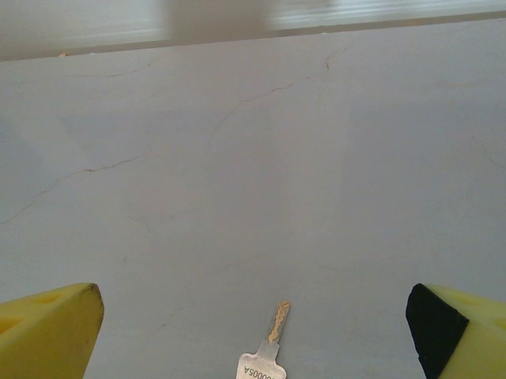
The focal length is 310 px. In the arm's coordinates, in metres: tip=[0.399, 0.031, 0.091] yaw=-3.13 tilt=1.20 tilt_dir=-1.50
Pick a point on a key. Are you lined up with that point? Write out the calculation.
Key: pixel (261, 366)
Where the gripper would land if lowered straight down: (276, 362)
Offset right in the picture ≈ -0.008 m
Offset up in the picture ≈ -0.002 m
Picture right, in the arm's axes = (cos(yaw), sin(yaw)) = (cos(-3.13), sin(-3.13)) = (-1.000, -0.012)
Picture up, in the arm's axes = (-sin(yaw), cos(yaw)) = (0.012, -1.000)
Move = offset right · picture right + offset up · picture up = -0.008 · (-1.000, -0.012) + (-0.002) · (0.012, -1.000) = (0.008, 0.002) m
New position = tip + move = (0.399, 0.031) + (0.008, 0.002) = (0.407, 0.033) m
Length of the move = √(0.008² + 0.002²) = 0.008 m
Lined up (within 0.02 m)? 0.008 < 0.02, so yes
